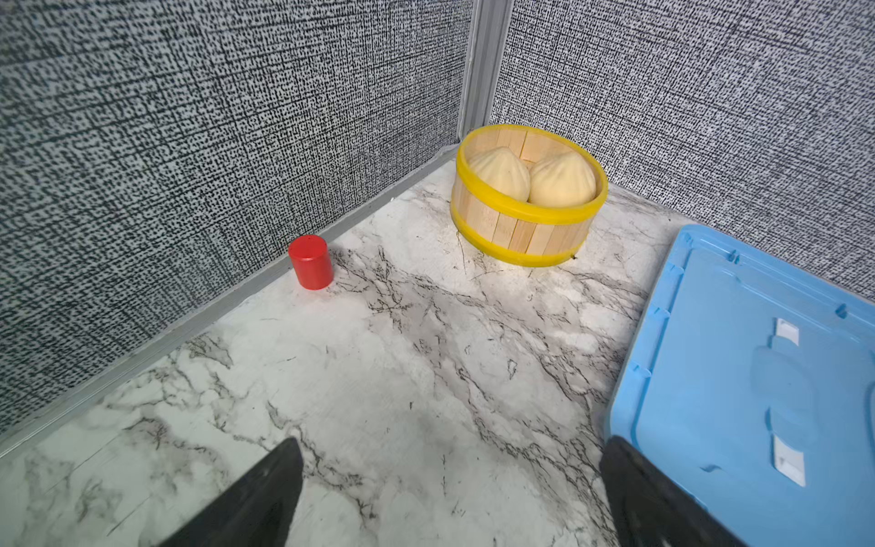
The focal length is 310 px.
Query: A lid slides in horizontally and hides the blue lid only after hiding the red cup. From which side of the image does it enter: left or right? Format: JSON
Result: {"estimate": "left"}
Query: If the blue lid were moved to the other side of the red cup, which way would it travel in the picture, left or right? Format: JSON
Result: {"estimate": "left"}
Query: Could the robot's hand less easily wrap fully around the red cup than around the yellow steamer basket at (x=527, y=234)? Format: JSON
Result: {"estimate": "no"}
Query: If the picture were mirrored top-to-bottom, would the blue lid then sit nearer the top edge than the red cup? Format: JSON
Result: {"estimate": "yes"}
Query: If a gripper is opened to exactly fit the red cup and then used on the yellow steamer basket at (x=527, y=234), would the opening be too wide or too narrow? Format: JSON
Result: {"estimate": "too narrow"}
